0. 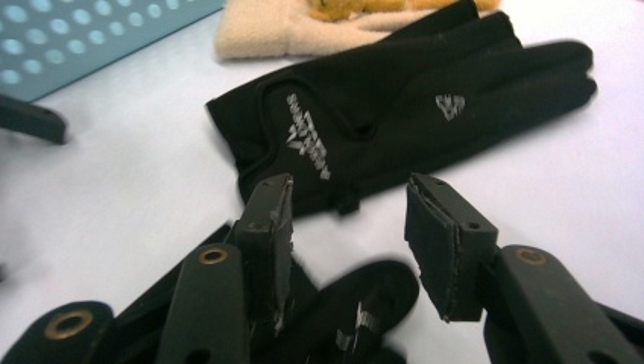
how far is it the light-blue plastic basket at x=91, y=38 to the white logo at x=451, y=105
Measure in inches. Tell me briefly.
approx 9.8 in
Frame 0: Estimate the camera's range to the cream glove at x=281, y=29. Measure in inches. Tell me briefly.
Depth: 8.8 in.
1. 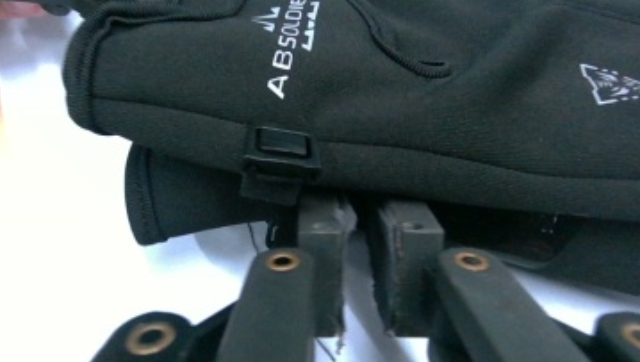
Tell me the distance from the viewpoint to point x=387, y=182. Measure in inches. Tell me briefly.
Its depth is about 3.2 in.
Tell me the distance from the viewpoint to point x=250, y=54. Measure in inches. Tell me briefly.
Depth: 4.0 in.
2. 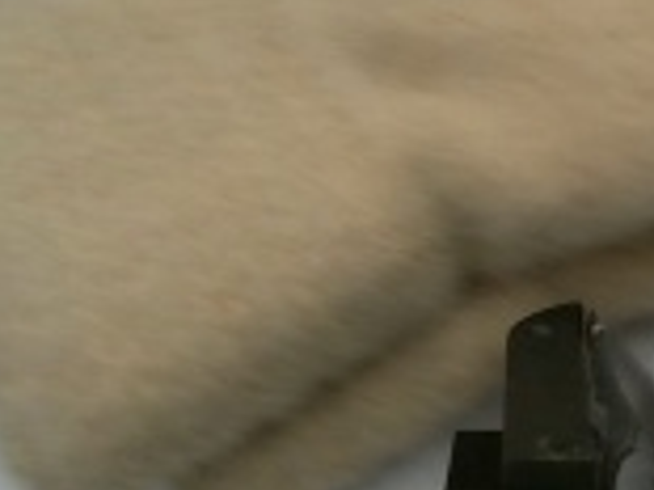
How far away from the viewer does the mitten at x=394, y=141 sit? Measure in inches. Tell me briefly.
Around 3.7 in.
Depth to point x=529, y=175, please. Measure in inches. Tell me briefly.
About 3.5 in.
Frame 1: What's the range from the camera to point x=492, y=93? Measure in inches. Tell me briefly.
That's 3.6 in.
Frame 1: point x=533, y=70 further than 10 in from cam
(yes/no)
No
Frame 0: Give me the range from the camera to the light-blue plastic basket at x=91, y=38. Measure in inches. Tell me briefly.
9.2 in.
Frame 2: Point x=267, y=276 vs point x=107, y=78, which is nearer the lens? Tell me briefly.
Point x=267, y=276, I think.
